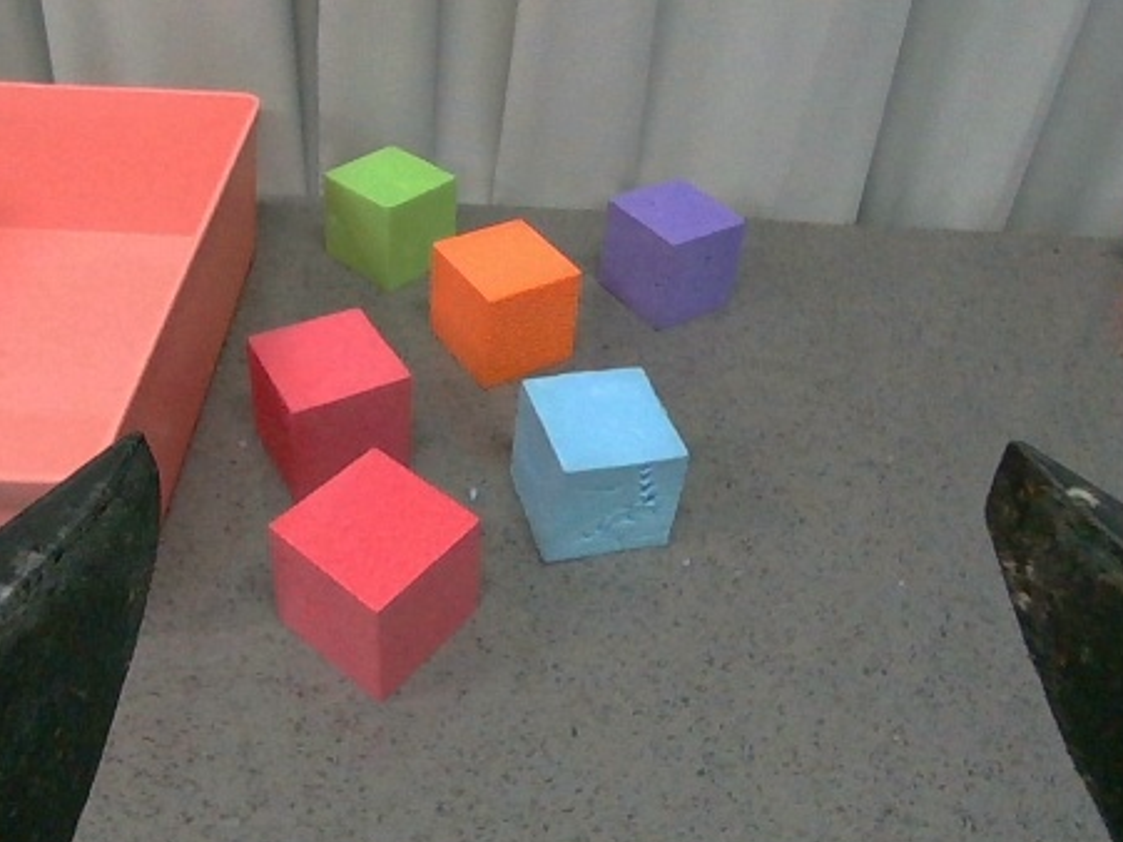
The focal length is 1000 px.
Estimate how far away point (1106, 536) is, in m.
0.082
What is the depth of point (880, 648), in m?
0.420
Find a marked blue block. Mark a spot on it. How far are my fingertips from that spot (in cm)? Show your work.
Where the fingertips would meet: at (575, 471), depth ~ 10.2 cm
Marked blue block: at (598, 467), depth ~ 42.1 cm
Forward = object depth - fingertip depth = 42.1 - 10.2 = 31.9 cm
Right of the fingertips ~ 4.2 cm
Down from the fingertips ~ 5.6 cm
Distance = sqrt(forward**2 + right**2 + down**2) = sqrt(31.9**2 + 4.2**2 + 5.6**2) = 32.7 cm
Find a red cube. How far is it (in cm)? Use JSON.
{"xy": [377, 566], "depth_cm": 37.1}
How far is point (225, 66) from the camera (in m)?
0.672
